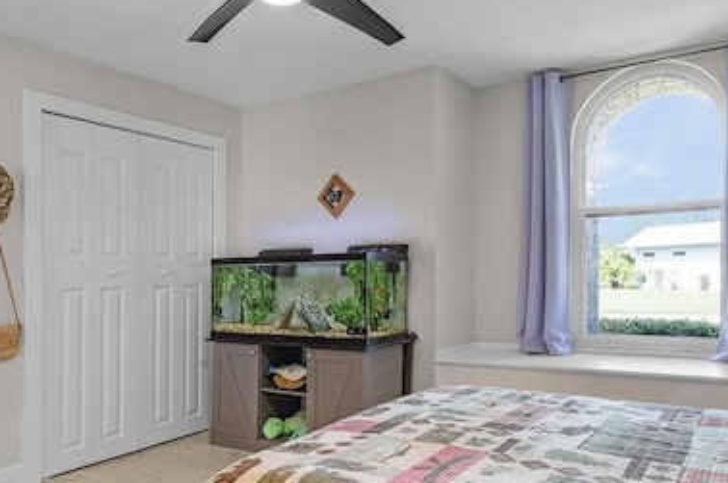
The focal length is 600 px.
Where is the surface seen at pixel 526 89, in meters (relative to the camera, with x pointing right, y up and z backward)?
(1.11, 1.03, -4.01)

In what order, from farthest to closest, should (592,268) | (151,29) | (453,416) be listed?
(592,268) > (151,29) > (453,416)

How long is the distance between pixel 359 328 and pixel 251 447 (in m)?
1.15

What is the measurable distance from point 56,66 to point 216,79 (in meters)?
0.93

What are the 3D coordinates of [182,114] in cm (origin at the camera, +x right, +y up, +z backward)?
(-127, 89, -425)

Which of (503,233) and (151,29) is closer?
(151,29)

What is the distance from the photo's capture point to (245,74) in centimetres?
391

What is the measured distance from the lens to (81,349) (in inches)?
142

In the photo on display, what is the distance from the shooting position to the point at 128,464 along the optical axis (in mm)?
3636

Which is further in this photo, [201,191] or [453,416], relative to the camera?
[201,191]

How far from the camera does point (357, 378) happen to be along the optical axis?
340 cm

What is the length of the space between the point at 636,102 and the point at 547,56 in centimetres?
70

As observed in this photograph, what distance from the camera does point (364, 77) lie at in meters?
4.00

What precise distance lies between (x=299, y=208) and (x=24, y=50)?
1.89 metres

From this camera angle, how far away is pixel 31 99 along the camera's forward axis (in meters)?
3.40

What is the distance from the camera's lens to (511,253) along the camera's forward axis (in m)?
4.06

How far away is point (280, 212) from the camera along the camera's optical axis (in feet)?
14.6

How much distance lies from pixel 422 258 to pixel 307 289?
29.6 inches

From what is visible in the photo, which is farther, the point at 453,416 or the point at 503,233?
the point at 503,233

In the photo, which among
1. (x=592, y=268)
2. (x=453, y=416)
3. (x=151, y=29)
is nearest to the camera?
(x=453, y=416)

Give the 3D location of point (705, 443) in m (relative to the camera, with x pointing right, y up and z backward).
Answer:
(0.95, -0.56, -1.61)

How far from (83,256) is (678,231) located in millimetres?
3617

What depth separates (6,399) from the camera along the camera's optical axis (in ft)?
10.6
